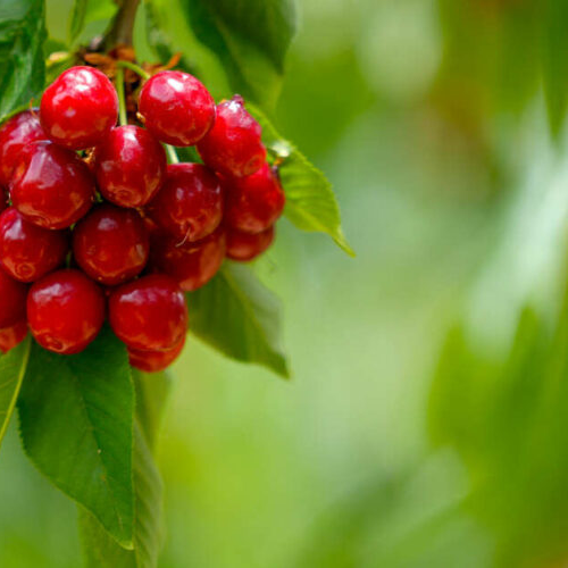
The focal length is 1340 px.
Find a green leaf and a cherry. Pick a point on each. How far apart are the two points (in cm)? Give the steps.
Green leaf: pixel (84, 428), depth ≈ 34.9 cm
Cherry: pixel (52, 186), depth ≈ 34.7 cm
Difference across the image ≈ 6.3 cm
Depth difference = 34.9 - 34.7 = 0.2 cm
Distance = √(difference across the image² + depth difference²) = √(6.3² + 0.2²) = 6.3 cm
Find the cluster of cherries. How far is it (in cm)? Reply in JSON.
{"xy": [102, 214], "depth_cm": 35.9}
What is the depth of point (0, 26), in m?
0.36
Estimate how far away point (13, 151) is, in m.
0.36
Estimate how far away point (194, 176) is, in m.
0.37
